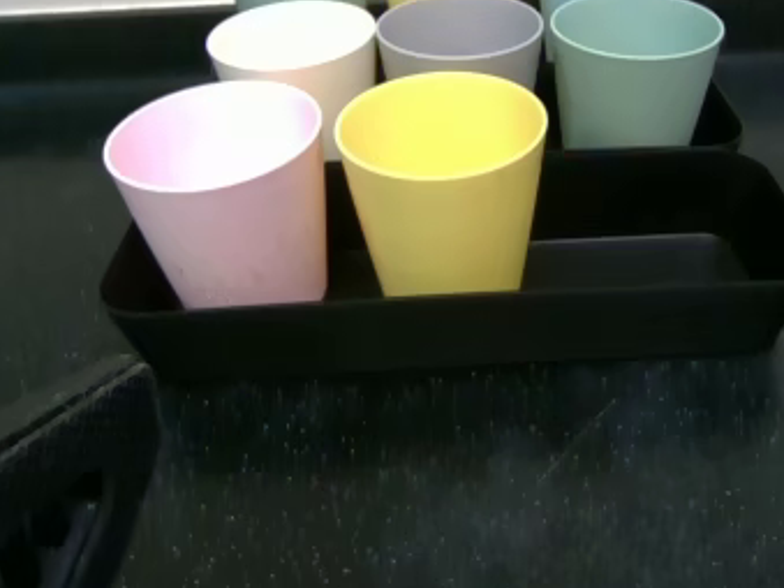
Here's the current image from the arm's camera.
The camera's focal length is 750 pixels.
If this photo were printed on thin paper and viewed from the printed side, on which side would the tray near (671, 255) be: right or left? Right.
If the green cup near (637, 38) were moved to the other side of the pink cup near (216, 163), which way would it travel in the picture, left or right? Left.
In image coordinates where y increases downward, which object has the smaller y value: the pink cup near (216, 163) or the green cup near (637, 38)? The green cup.
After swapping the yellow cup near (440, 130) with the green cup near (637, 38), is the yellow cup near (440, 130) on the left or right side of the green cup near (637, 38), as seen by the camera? Right.
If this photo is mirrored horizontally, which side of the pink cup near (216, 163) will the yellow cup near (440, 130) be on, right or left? Left.
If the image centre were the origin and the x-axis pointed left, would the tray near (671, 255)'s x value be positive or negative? Negative.
